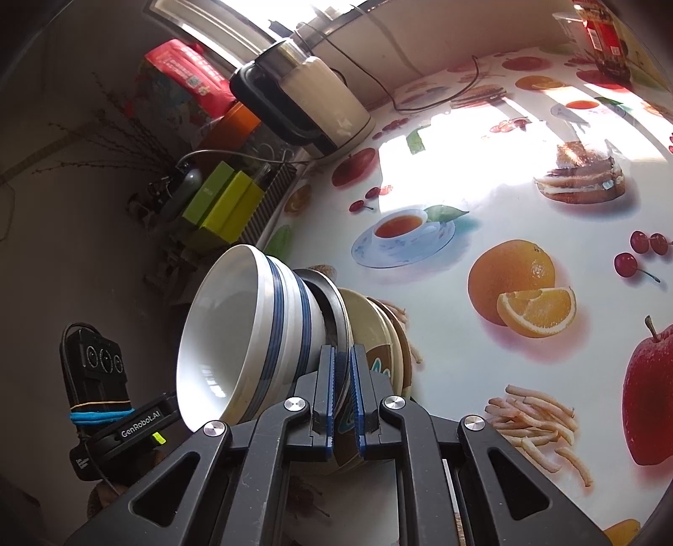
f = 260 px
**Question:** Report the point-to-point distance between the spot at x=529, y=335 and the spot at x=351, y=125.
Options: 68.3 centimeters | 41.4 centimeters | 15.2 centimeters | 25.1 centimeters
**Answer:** 41.4 centimeters

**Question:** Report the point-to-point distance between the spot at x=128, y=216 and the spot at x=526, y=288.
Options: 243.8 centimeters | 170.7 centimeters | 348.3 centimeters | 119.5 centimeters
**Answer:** 119.5 centimeters

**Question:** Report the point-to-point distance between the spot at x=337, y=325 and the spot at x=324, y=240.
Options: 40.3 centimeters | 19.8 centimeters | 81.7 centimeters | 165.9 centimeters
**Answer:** 19.8 centimeters

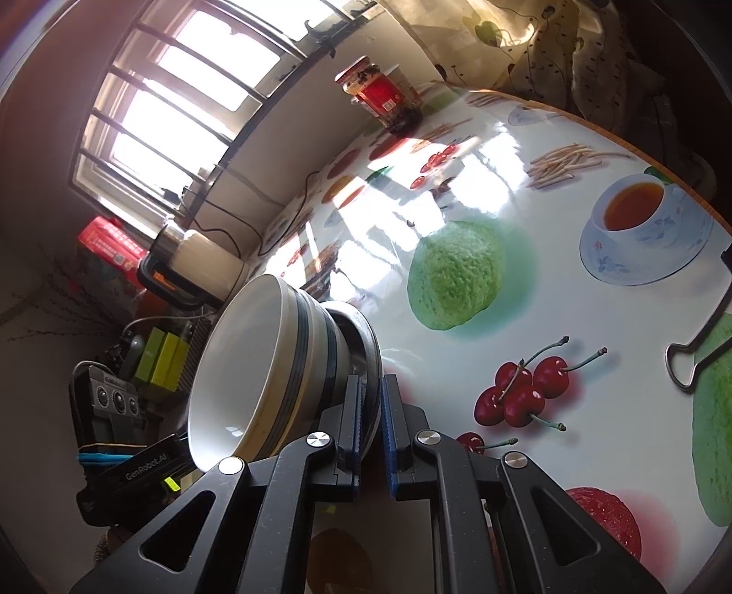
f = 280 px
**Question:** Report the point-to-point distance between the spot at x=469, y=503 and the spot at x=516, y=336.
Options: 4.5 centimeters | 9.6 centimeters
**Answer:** 9.6 centimeters

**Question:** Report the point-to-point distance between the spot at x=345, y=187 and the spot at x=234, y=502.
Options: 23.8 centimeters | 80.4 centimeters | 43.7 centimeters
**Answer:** 43.7 centimeters

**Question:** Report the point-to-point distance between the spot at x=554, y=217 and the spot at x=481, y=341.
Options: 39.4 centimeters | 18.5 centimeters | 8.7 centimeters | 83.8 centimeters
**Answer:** 8.7 centimeters

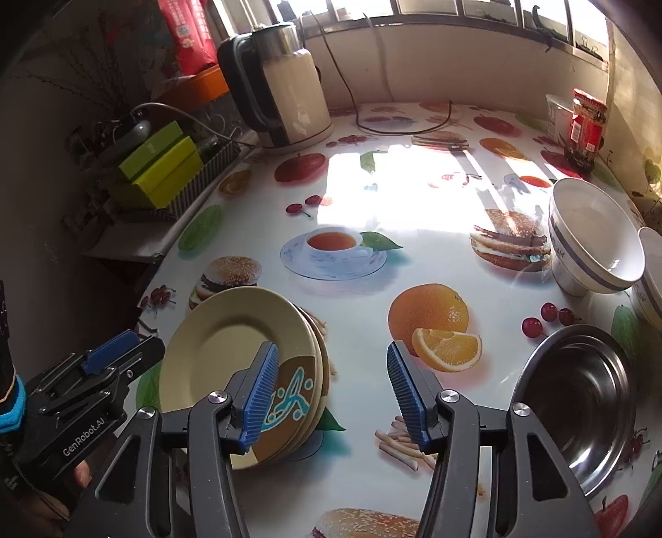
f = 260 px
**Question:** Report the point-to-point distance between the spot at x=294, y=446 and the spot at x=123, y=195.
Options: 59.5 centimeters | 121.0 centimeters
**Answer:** 59.5 centimeters

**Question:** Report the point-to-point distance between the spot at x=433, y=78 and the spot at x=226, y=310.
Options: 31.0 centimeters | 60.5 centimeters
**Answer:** 60.5 centimeters

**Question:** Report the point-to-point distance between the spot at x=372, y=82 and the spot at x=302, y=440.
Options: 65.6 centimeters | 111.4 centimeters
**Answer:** 65.6 centimeters

